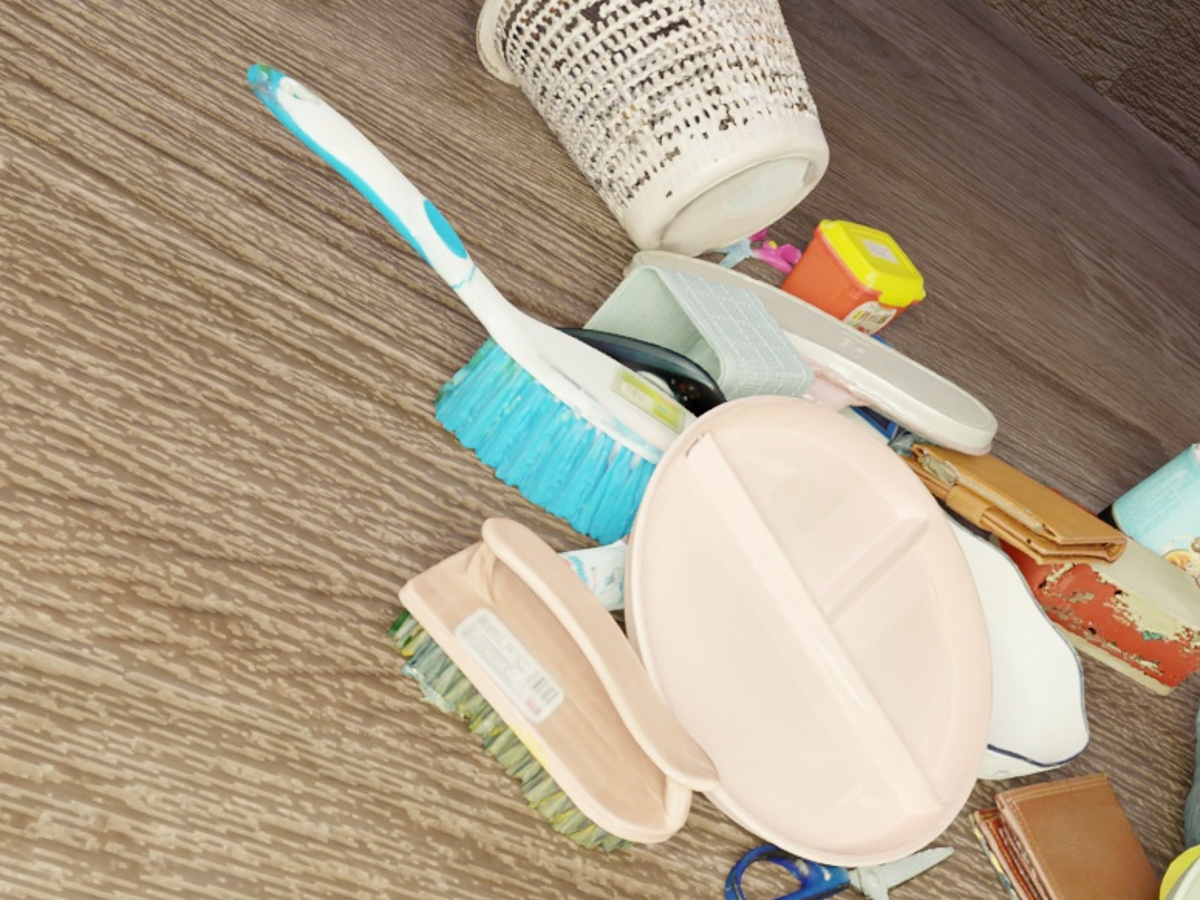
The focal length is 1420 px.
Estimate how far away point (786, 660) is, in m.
0.675
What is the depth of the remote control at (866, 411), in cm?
105.7
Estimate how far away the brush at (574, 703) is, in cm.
57.9
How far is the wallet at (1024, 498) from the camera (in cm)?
94.2
